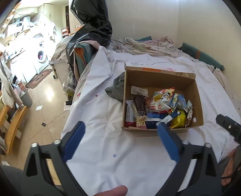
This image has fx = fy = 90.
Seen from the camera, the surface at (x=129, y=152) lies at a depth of 0.24 m.
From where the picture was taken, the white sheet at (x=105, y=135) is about 0.28 m away.
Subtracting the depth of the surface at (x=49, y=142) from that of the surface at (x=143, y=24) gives 0.66 m.
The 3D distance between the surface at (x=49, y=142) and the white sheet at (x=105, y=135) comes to 0.82 m.
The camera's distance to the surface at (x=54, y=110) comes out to 0.92 m.
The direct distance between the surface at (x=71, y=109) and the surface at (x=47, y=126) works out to 0.79 m.
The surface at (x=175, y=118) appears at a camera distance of 0.27 m.
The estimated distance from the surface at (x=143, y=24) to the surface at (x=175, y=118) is 1.72 m.
